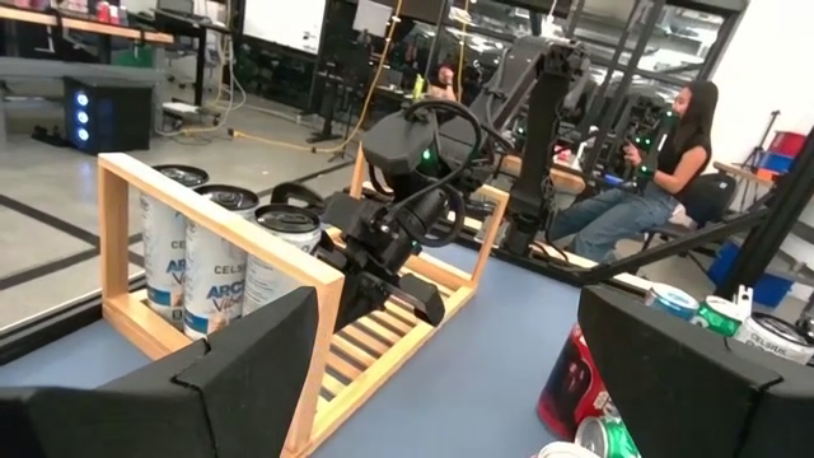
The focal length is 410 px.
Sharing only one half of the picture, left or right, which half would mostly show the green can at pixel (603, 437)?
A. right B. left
A
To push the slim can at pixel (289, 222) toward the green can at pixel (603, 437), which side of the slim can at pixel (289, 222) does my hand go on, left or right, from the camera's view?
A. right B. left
B
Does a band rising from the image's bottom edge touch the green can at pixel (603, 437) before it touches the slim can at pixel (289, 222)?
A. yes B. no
A
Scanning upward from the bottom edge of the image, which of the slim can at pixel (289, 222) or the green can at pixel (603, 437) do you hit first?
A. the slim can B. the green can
B
